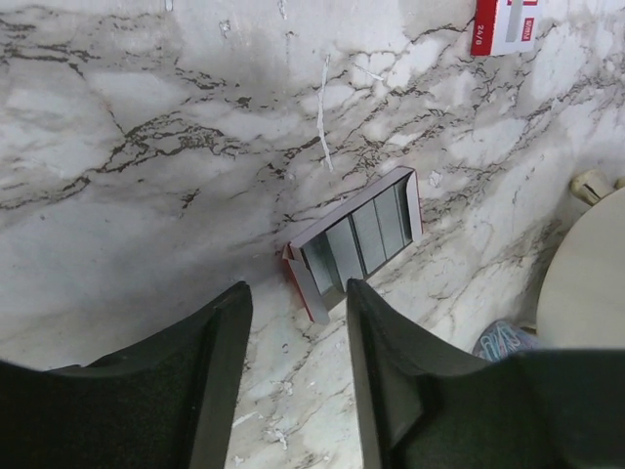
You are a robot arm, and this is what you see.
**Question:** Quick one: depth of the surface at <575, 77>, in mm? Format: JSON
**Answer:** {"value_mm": 256}

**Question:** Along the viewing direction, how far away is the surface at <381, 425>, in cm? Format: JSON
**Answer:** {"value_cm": 8.4}

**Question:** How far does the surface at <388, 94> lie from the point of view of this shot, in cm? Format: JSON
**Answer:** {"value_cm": 16.0}

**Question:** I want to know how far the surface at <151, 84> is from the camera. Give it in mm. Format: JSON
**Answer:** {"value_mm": 106}

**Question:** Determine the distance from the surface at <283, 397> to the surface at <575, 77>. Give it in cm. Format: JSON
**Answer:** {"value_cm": 27.7}

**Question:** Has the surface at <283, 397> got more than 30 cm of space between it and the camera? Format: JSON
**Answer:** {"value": false}

